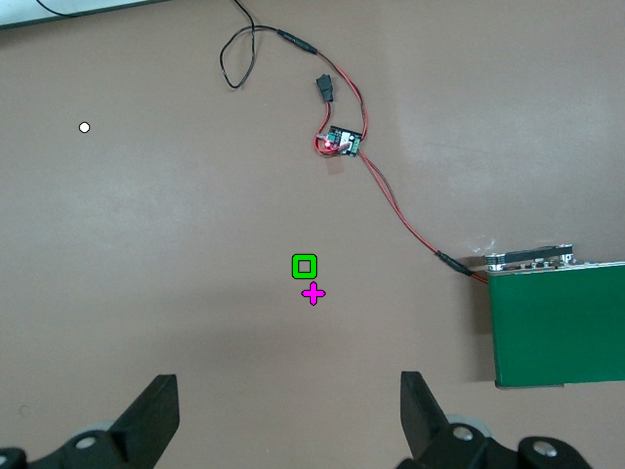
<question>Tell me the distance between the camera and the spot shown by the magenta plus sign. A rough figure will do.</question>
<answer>The spot shown by the magenta plus sign sits about 59 cm away.</answer>
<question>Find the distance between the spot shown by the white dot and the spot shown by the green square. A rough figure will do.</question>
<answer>About 43 cm apart.</answer>
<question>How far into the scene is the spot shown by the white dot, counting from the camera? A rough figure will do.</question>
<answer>It's 61 cm away.</answer>
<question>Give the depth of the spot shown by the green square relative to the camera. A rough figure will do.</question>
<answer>59 cm, roughly.</answer>
